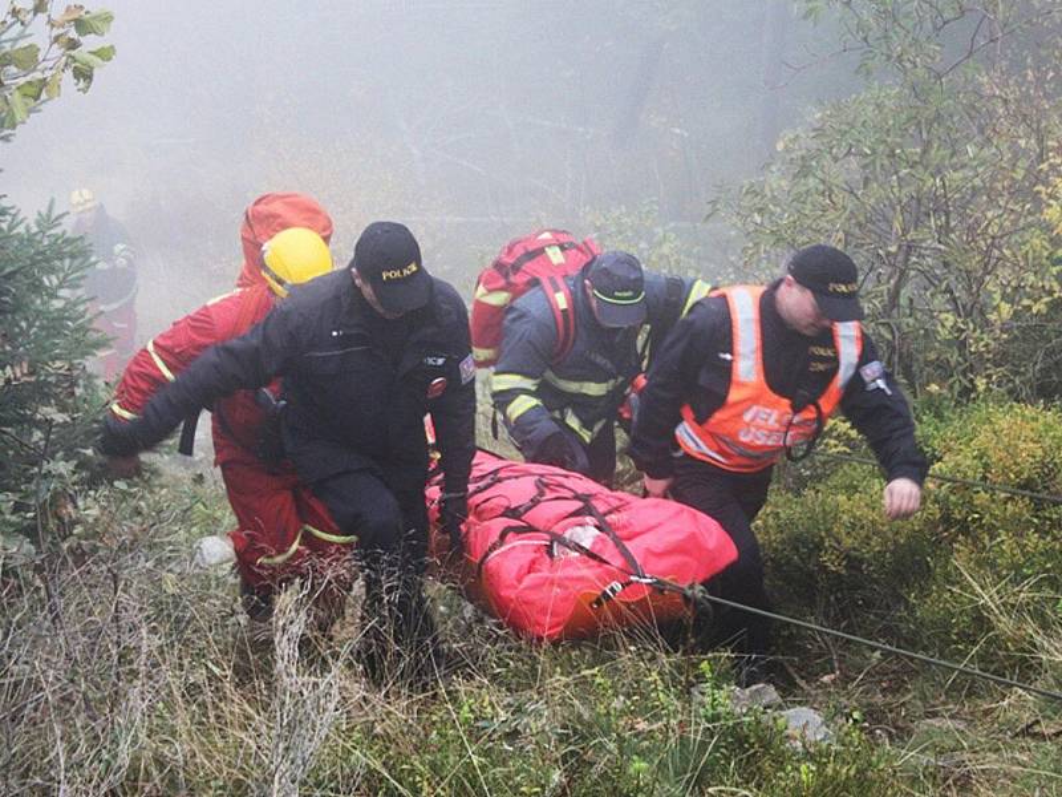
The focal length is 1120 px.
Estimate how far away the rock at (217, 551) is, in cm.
651.6
